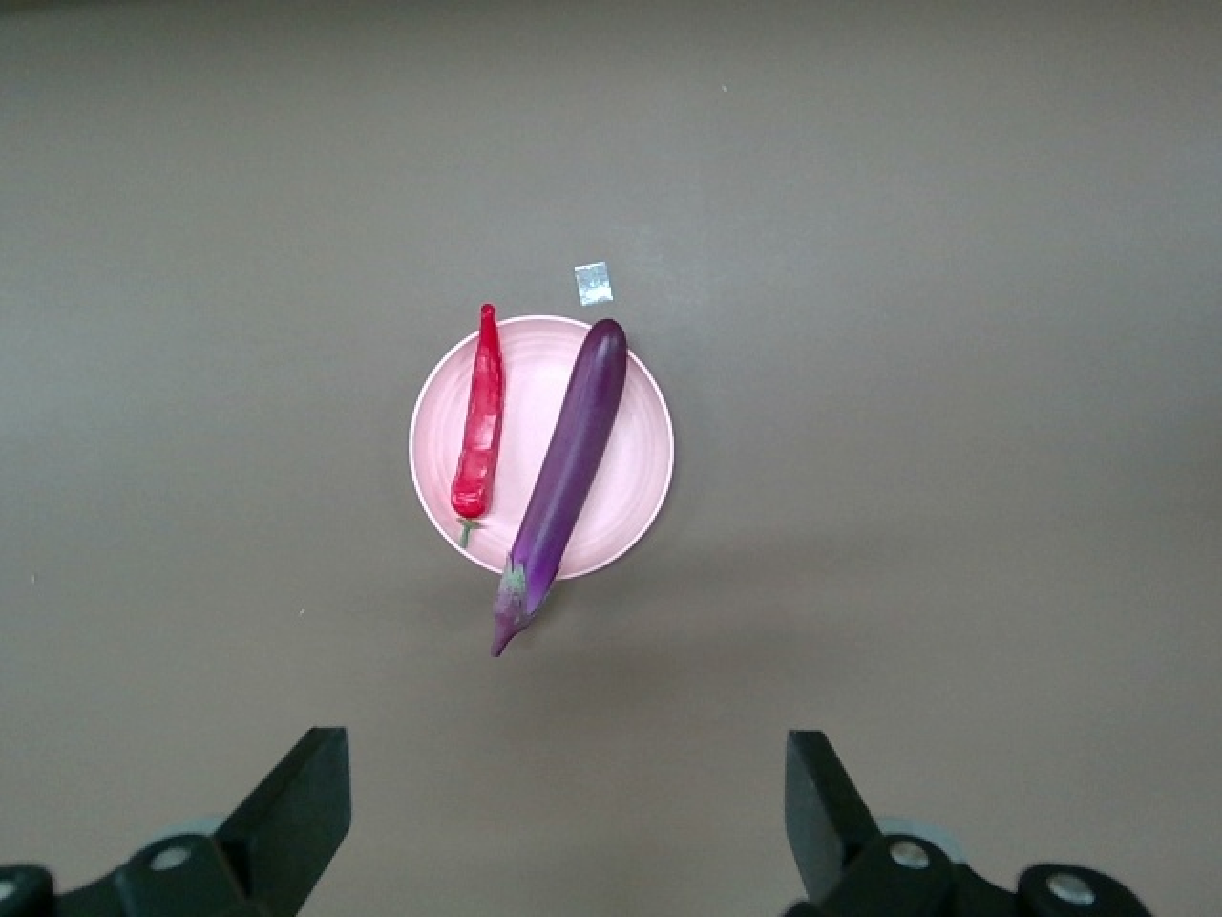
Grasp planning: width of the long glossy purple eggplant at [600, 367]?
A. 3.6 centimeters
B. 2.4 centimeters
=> A
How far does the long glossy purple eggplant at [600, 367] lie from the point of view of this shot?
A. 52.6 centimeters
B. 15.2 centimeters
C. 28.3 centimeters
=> A
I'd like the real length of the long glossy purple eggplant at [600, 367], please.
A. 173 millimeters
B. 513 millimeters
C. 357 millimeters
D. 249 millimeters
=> D
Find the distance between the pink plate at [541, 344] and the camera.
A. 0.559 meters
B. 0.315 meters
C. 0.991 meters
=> A
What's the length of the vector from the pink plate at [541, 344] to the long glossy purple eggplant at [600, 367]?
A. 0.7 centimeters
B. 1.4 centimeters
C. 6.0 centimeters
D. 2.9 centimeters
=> C
